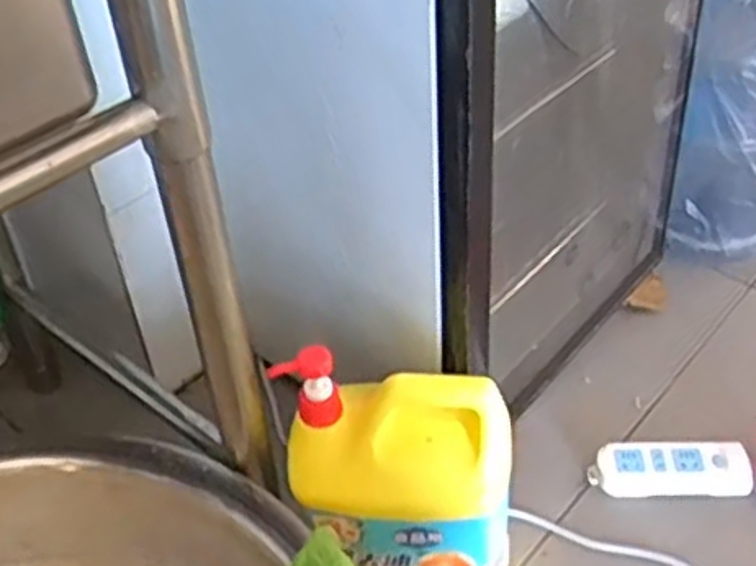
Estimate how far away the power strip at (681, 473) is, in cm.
101.1
